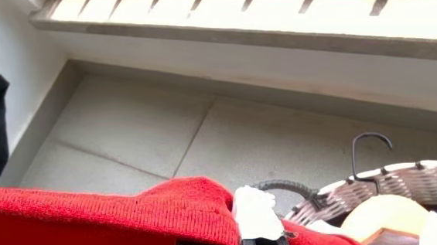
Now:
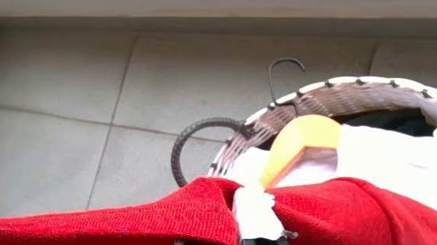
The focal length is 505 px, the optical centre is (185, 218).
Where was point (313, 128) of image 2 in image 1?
[395, 209]
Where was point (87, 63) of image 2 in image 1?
[160, 118]
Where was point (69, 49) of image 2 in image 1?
[146, 102]
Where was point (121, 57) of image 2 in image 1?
[195, 117]
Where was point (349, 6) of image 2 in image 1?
out of view
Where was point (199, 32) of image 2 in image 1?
[278, 104]
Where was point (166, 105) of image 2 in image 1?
[231, 170]
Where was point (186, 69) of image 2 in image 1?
[258, 138]
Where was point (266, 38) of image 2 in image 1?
[347, 120]
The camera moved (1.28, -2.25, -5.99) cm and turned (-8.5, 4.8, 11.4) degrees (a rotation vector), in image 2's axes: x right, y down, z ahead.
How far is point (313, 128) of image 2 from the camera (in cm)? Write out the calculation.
In image 1: (395, 209)
Lens distortion: small
Without the rotation = (395, 209) rotated by (8.5, -4.8, -11.4) degrees = (337, 98)
Disparity in y = 98 - 128 = -30 px
Pixels from centre = 98 - 218 = -120 px
Depth = (focal length * move down - pixels from centre * move ahead) / disparity = (505 * (-2.25) - (-120) * (-5.99)) / (-30) = (-1136.25 - 718.8) / (-30) = -1855.05 / (-30) = 61.8 cm
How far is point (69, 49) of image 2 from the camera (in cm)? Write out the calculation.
In image 1: (146, 102)
Lens distortion: small
Without the rotation = (146, 102) rotated by (8.5, -4.8, -11.4) degrees = (69, 33)
Disparity in y = 33 - 49 = -16 px
Pixels from centre = 33 - 218 = -185 px
Depth = (focal length * move down - pixels from centre * move ahead) / disparity = (505 * (-2.25) - (-185) * (-5.99)) / (-16) = (-1136.25 - 1108.15) / (-16) = -2244.4 / (-16) = 140.3 cm
